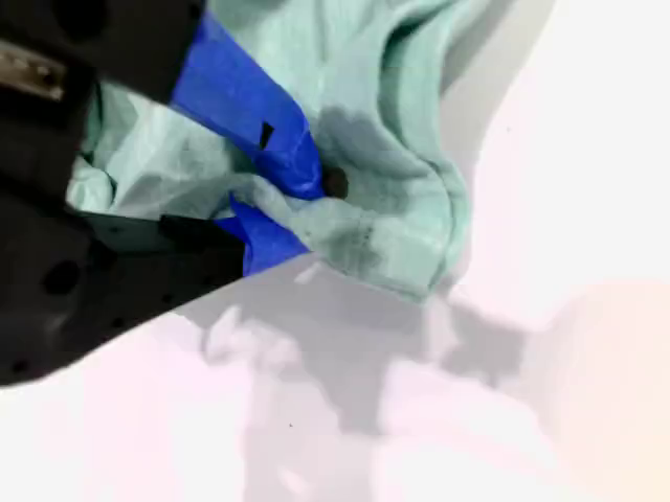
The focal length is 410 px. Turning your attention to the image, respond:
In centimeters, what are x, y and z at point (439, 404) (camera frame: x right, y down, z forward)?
(2.4, 3.6, 9.8)

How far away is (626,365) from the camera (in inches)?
2.92

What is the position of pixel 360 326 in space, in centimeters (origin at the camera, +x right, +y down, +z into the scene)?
(0.6, 1.9, 11.1)

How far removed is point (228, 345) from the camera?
0.151m

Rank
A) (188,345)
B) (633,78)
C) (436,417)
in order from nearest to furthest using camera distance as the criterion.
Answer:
(633,78), (436,417), (188,345)

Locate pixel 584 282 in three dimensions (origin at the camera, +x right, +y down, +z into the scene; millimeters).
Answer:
(46, 5, 77)

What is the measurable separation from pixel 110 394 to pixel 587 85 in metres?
0.249

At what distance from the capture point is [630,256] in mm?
73

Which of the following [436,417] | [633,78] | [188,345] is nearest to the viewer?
[633,78]

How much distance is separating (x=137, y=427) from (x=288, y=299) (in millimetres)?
135

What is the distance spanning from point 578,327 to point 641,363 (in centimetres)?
1.1

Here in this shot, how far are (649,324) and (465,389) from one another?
0.127ft

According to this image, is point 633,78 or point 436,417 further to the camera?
point 436,417

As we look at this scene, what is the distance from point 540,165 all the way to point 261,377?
0.351ft

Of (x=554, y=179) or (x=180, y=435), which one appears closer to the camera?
(x=554, y=179)

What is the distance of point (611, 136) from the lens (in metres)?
0.073

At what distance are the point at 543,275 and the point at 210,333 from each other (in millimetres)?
121

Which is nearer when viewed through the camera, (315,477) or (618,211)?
(618,211)

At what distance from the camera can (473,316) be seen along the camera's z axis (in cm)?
9.1

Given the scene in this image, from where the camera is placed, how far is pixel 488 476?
0.302 ft

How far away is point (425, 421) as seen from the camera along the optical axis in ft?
0.332

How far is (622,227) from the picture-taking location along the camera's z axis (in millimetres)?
73

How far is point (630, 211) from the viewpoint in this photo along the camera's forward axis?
72 mm
